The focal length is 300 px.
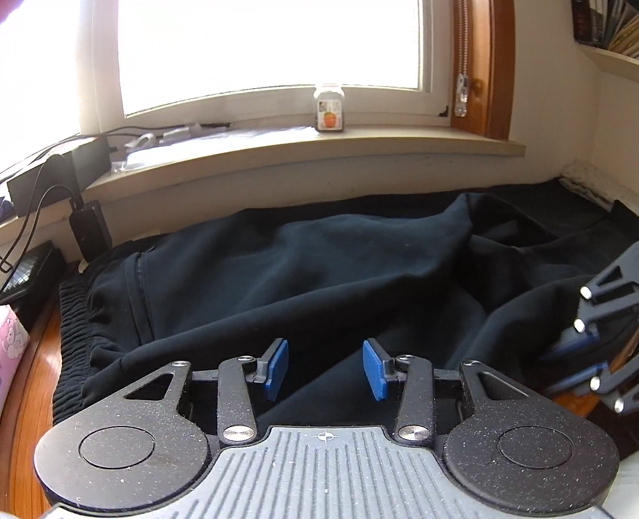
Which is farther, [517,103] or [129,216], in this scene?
[517,103]

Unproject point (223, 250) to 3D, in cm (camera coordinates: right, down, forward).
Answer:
(-9.8, -1.8, 27.4)

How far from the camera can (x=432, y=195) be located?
496 mm

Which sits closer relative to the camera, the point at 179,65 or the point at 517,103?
the point at 179,65

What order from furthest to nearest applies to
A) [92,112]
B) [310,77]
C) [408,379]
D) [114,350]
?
[310,77] > [92,112] > [114,350] > [408,379]

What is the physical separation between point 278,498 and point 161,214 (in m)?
0.396

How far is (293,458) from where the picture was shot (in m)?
0.052

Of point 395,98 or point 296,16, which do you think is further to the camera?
point 395,98

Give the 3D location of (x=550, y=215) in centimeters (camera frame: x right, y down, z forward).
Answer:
(44.3, -10.6, 46.1)

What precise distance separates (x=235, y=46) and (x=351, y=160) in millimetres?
279

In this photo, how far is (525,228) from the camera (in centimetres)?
32.0

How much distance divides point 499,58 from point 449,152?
9.88 inches

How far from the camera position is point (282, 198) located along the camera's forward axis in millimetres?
427

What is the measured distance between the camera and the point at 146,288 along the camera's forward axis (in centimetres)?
21.7

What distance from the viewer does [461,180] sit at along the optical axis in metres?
0.534

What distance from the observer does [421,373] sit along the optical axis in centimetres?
8.7

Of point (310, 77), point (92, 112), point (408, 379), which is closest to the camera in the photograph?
point (408, 379)

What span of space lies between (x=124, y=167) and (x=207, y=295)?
25.3 cm

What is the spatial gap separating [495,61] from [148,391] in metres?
0.660

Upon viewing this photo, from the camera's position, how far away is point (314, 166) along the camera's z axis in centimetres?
41.7

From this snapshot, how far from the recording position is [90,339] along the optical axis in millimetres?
186

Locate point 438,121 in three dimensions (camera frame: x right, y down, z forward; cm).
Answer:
(24.0, -31.4, 55.0)

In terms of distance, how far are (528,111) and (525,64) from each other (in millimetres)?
116
